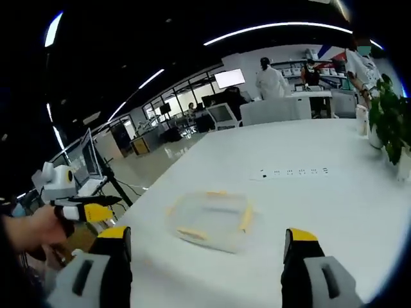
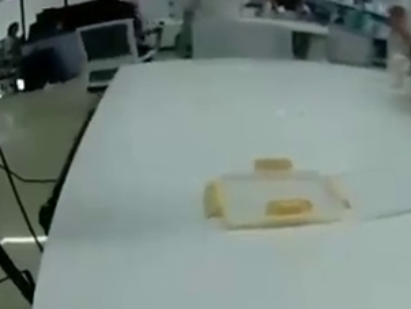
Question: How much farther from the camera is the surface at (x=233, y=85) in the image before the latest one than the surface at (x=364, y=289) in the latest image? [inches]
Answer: 87.9 inches

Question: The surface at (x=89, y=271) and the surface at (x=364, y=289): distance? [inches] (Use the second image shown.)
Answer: 12.5 inches

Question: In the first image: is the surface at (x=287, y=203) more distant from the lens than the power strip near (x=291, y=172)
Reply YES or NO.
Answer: NO

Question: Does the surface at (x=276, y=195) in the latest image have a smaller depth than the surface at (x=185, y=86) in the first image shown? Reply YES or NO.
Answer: YES

